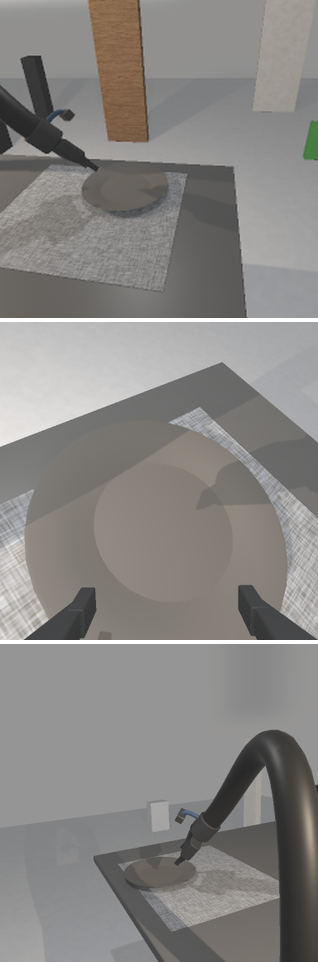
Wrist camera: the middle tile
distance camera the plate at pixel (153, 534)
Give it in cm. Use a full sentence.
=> The plate at pixel (153, 534) appears at a camera distance of 24.4 centimetres.
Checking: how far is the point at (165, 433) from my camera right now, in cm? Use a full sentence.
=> The point at (165, 433) lies at roughly 30.5 centimetres from the camera.
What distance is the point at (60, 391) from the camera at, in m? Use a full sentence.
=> The point at (60, 391) appears at a camera distance of 1.340 metres.
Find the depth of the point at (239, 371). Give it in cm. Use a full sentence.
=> Looking through the camera, the point at (239, 371) is about 199.7 centimetres away.
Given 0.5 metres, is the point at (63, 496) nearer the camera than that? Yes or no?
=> yes
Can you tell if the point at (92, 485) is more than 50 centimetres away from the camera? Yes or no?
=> no
